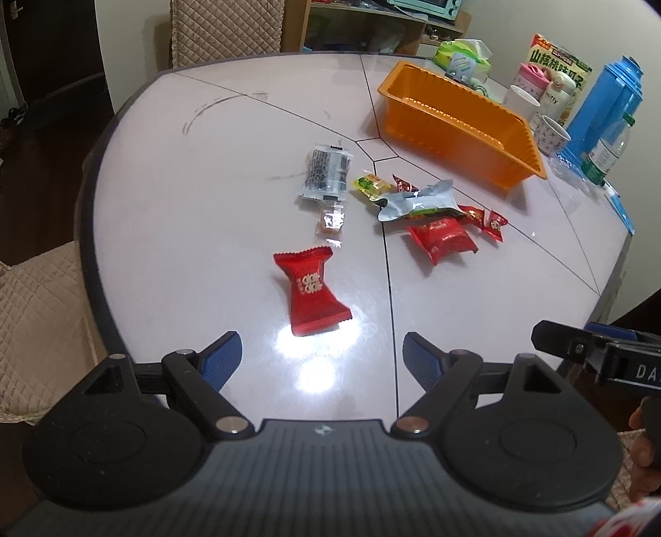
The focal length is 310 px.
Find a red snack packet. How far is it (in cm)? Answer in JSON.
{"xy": [315, 310], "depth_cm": 23.9}
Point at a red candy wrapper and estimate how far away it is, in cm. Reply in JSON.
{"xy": [492, 228], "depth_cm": 33.5}
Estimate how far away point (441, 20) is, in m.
1.098
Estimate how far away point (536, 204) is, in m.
0.414
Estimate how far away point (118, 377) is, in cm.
7.4
